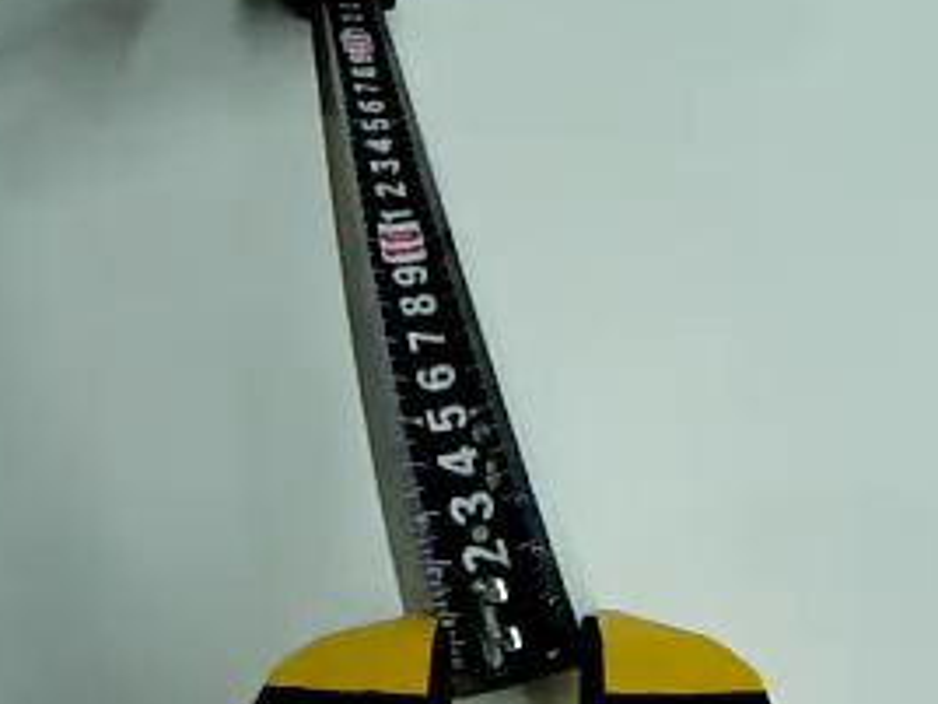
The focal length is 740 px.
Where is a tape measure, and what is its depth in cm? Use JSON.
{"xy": [474, 548], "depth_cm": 12.4}
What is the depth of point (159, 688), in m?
0.11
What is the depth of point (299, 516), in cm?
13.9
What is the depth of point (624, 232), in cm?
19.9
